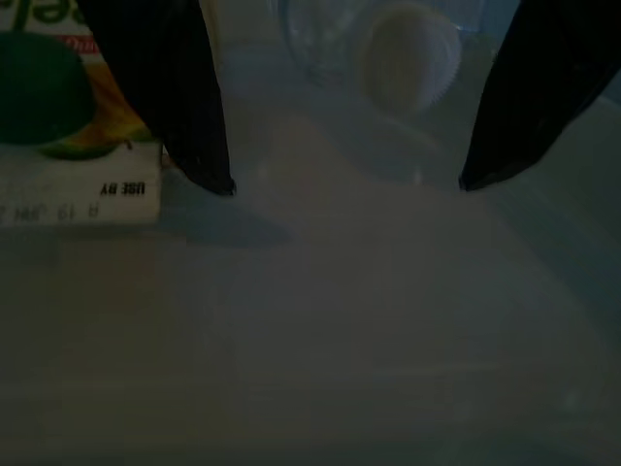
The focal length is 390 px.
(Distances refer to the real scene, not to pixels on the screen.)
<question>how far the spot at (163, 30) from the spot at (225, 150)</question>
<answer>Approximately 3.6 cm.</answer>
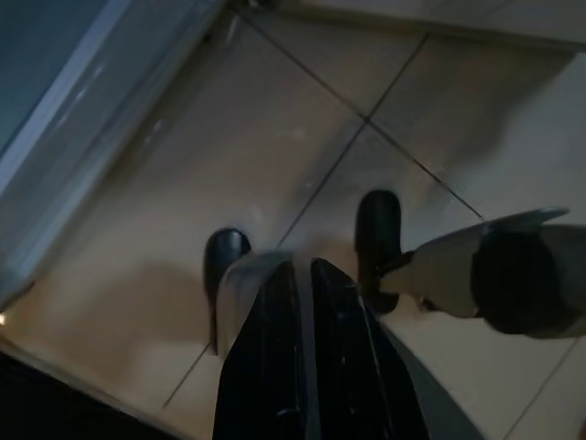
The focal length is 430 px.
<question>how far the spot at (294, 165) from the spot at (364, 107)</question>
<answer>Approximately 14.1 cm.</answer>
